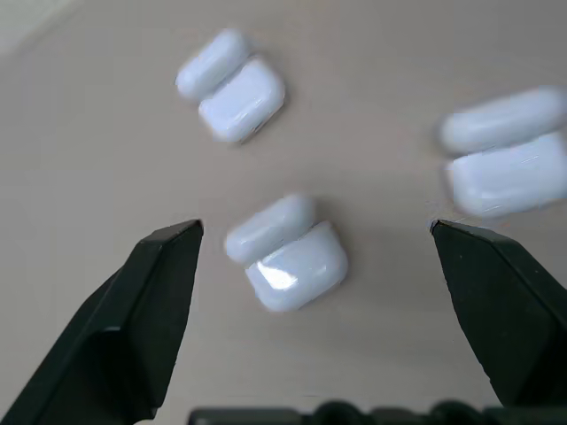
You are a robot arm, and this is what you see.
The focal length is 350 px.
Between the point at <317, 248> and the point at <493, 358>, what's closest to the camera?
The point at <493, 358>.
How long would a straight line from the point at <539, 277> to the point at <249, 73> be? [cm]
16.4 cm.
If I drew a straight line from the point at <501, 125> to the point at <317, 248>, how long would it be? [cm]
9.8 cm.
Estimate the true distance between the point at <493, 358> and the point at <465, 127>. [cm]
11.4 cm.
